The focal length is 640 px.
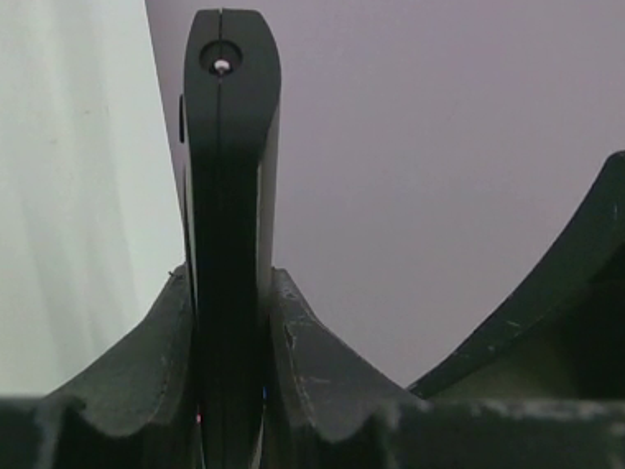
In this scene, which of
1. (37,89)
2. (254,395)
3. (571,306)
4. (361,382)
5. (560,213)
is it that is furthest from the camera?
(560,213)

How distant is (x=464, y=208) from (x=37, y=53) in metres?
0.50

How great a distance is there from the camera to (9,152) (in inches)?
12.53

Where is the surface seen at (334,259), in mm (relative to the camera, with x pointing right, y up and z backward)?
(24, -27, -751)

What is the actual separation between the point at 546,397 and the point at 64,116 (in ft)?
1.05

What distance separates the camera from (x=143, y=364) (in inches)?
3.74

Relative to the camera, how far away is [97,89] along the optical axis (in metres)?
0.45

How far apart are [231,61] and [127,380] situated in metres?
0.05

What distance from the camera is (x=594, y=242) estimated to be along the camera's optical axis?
0.17 metres

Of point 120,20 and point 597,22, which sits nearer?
point 120,20

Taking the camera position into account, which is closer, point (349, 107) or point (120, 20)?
point (120, 20)

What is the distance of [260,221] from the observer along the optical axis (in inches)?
3.54

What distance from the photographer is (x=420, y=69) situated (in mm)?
684

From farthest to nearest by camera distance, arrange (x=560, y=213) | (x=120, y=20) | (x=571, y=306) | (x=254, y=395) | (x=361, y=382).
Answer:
(x=560, y=213), (x=120, y=20), (x=571, y=306), (x=254, y=395), (x=361, y=382)

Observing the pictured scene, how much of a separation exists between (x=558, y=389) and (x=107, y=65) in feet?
1.32

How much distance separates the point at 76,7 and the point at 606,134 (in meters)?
0.55

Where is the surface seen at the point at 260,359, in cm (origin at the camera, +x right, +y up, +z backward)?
(-0.9, -2.1, -10.9)

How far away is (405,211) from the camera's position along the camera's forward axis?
2.402ft

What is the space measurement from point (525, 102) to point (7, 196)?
1.804 feet

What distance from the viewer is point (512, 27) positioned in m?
0.67

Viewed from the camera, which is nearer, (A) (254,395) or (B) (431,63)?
(A) (254,395)

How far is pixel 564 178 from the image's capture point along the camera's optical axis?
0.72 metres

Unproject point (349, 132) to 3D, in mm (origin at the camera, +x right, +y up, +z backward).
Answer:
(39, 112, -706)
